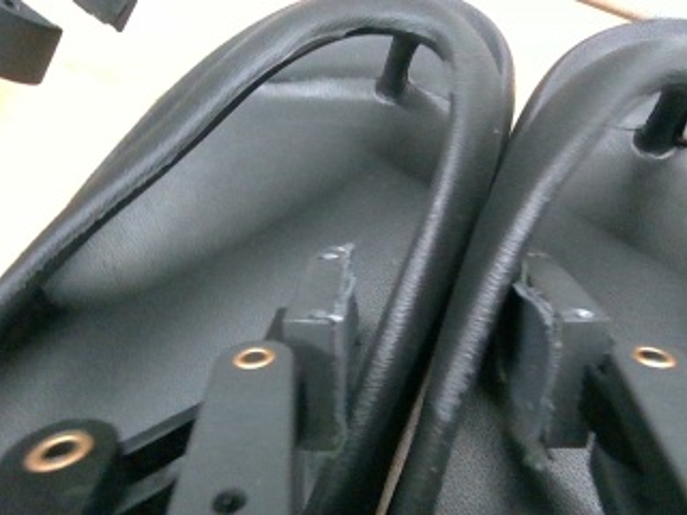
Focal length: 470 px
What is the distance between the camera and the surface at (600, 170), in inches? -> approx. 6.5 in
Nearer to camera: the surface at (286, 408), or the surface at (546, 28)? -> the surface at (286, 408)
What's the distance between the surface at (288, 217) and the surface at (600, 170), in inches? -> approx. 4.6 in
